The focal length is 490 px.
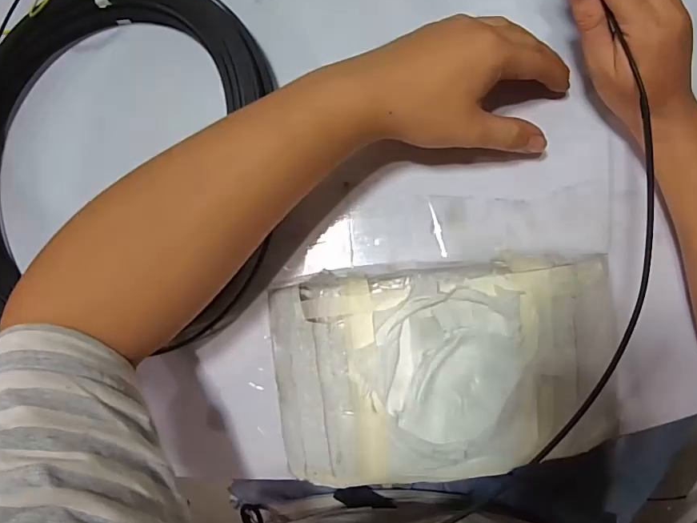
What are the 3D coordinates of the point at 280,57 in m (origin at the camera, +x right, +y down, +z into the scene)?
(-0.054, -0.155, 0.354)

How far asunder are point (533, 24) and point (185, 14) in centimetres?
27.0

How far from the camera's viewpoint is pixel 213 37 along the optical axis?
0.315 metres

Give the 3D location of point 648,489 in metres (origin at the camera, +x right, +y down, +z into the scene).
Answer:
(0.337, 0.270, 0.444)

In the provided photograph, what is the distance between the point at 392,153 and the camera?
0.340m

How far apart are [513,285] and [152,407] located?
27.7cm

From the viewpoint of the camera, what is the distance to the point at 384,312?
30.1 centimetres

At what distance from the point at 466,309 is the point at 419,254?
0.059 m

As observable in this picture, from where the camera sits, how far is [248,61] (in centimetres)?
31.3

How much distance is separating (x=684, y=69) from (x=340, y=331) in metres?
0.293

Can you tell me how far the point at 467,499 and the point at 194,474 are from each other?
26.2 cm

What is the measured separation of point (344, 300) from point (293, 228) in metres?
0.066

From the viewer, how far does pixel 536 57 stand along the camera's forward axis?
0.273 metres

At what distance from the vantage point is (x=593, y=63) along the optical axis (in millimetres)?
268

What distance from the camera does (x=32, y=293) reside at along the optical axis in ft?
0.774

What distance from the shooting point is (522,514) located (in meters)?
0.421

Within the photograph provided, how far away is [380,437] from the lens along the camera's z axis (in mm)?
299

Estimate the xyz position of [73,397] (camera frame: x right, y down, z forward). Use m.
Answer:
(-0.133, 0.068, 0.205)
